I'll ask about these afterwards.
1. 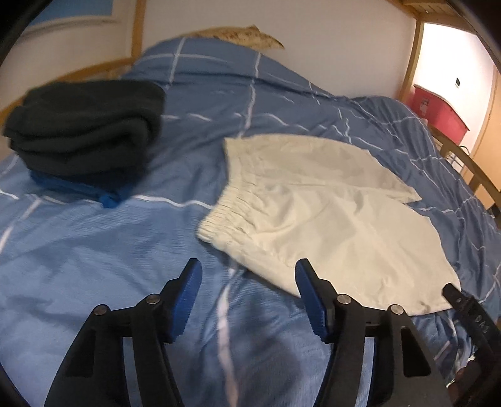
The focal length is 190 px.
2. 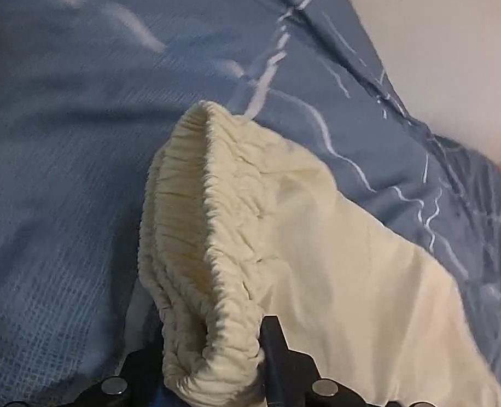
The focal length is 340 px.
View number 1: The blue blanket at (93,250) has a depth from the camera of 5.5 inches.
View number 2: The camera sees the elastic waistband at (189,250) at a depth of 4.0 inches.
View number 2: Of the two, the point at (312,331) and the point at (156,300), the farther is the point at (312,331).
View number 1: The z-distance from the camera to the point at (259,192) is 9.2 inches.
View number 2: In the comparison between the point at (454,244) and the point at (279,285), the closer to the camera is the point at (279,285).
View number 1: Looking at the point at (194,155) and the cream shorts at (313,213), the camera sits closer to the cream shorts at (313,213).
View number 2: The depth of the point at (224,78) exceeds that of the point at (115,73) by 2.3 inches.
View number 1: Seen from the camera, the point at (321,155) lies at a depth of 13.9 inches.
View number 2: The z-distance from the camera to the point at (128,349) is 4.0 inches.
